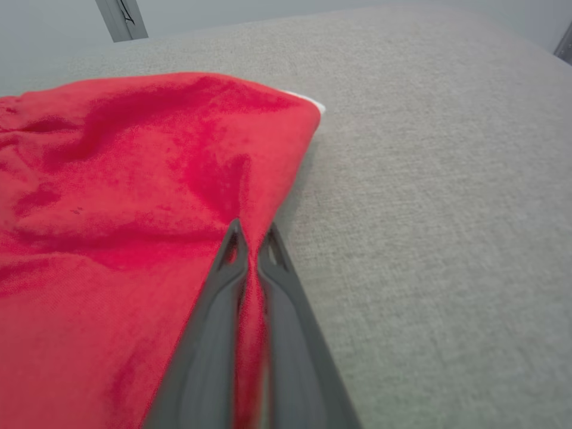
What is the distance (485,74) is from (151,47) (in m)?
0.281

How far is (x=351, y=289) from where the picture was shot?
0.118 meters

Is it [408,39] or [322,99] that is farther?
[408,39]

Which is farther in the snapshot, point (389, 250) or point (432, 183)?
point (432, 183)

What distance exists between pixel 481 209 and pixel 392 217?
0.042 meters

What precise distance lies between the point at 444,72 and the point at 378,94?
60mm

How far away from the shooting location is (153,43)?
27.3cm

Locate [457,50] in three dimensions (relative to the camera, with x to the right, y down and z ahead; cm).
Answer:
(13.6, -13.0, 24.1)

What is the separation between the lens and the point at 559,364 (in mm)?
106

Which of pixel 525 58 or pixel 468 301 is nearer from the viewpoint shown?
pixel 468 301

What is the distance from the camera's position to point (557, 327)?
0.113 m

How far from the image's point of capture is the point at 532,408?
0.098 meters

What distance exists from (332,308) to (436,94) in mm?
163

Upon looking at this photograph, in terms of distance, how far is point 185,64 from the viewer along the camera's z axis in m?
0.231

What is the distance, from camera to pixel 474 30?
26.9 cm

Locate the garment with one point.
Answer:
(85, 196)

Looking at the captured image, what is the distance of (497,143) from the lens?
0.554 feet

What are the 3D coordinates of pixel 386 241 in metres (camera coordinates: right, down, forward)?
(0.043, 0.011, 0.131)
